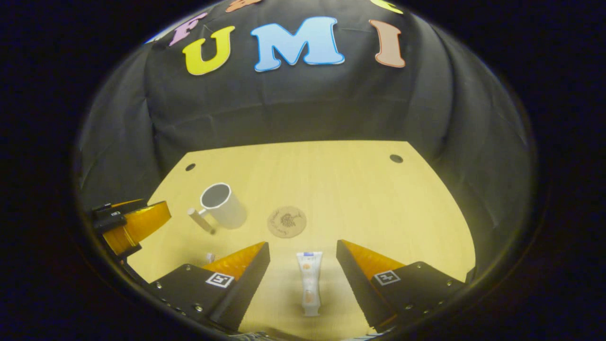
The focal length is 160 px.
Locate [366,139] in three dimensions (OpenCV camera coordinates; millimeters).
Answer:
(285, -180, 636)

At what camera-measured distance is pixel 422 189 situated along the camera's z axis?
37.5cm

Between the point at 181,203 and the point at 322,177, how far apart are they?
495 millimetres

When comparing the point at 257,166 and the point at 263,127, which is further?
the point at 263,127

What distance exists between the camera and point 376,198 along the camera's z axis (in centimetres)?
37.5

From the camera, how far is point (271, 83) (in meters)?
0.499

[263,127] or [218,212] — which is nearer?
[218,212]

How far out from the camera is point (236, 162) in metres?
0.564

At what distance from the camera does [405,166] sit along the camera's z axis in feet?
1.550

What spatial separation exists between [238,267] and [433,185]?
57.3 cm

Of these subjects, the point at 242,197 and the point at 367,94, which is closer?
the point at 242,197

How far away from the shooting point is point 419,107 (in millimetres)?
476

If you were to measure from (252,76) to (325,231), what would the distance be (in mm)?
679

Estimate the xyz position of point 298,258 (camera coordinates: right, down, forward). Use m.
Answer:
(-0.011, 0.193, 0.264)

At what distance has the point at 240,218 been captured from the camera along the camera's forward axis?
1.062 ft

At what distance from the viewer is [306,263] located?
0.250 m

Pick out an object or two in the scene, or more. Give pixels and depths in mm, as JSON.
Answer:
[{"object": "white toothpaste tube", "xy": [309, 282], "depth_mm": 218}, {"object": "coaster", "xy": [287, 221], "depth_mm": 340}]

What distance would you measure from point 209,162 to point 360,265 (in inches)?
27.35
